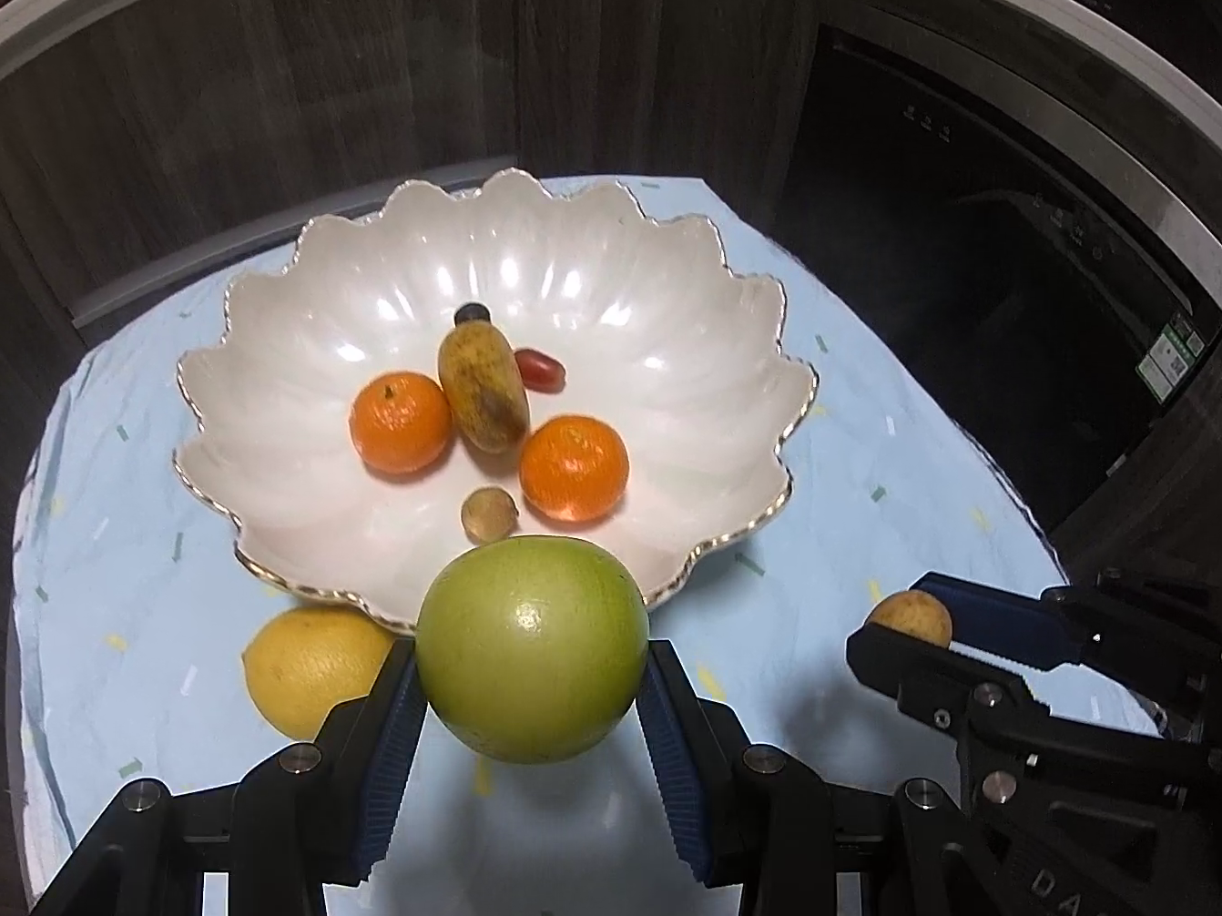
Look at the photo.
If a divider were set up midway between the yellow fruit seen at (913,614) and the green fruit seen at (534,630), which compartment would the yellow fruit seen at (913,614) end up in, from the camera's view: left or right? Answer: right
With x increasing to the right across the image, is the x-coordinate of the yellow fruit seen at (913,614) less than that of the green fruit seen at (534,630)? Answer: no
